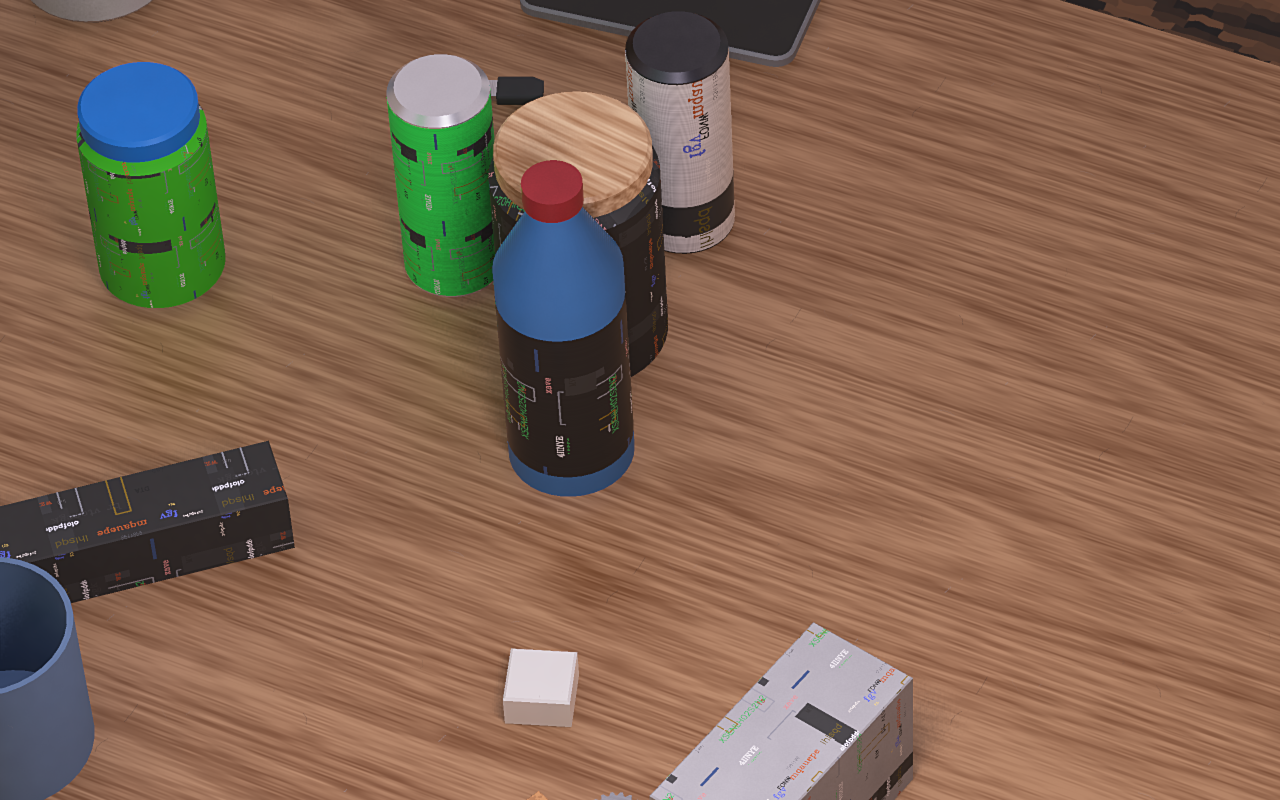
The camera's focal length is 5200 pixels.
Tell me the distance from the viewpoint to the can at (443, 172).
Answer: 2.7 m
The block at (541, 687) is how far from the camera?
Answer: 2.5 m
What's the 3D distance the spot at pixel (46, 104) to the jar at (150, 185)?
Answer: 0.2 m
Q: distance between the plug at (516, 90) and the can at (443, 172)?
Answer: 0.2 m
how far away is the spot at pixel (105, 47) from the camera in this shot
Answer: 2.9 m
